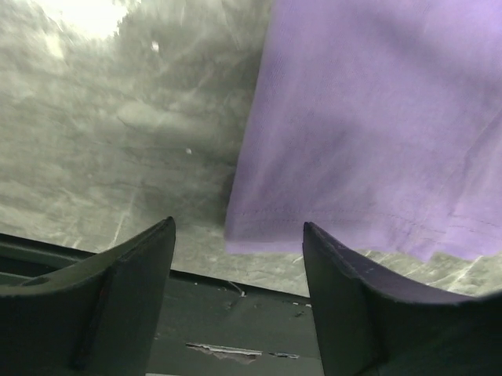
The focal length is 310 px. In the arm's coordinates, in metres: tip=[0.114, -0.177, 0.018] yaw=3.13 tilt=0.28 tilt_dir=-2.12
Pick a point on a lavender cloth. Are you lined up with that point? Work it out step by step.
Lavender cloth: pixel (373, 136)
Spot straight below the gripper: (235, 209)
Gap right in the picture: about 0.065 m
Gap up in the picture: about 0.039 m
Picture right, in the arm's axes = (cos(yaw), sin(yaw)) = (cos(3.13), sin(3.13)) = (-1.000, 0.012)
Picture up, in the arm's axes = (-sin(yaw), cos(yaw)) = (-0.012, -1.000)
Move = gap right * picture right + gap up * picture up = 0.065 * (-1.000, 0.012) + 0.039 * (-0.012, -1.000) = (-0.065, -0.038) m
Goal = tip + move = (0.114, -0.177) + (-0.065, -0.038) = (0.049, -0.215) m
Distance to move = sqrt((-0.065)^2 + (-0.038)^2) = 0.075 m
Lined up (within 0.02 m)? 0.075 >= 0.02, so no
